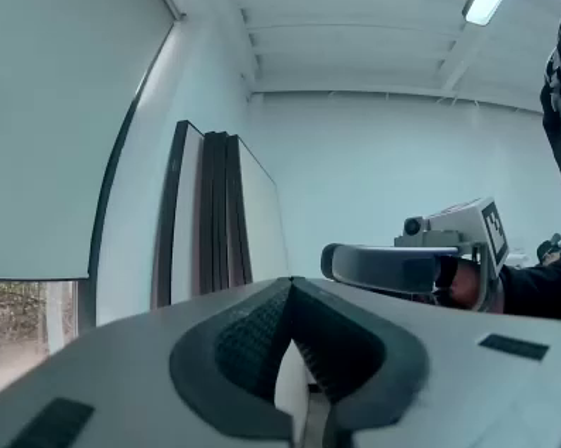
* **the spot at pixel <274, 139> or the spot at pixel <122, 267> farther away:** spot at pixel <274, 139>
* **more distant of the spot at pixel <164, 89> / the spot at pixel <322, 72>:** spot at pixel <322, 72>
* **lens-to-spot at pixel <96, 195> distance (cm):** 78.9
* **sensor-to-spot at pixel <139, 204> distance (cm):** 80.6
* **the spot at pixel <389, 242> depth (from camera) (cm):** 164.9
